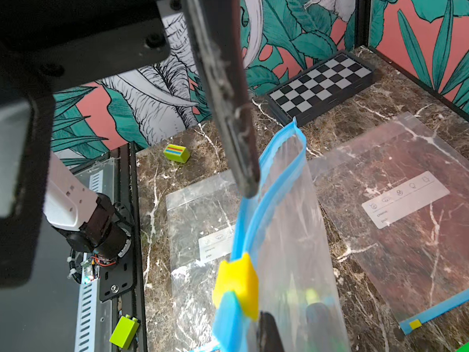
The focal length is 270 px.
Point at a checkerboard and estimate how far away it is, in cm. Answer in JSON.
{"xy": [336, 79], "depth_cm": 66.0}
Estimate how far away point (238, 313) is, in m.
0.078
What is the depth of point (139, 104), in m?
0.723
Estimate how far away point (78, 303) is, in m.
0.523
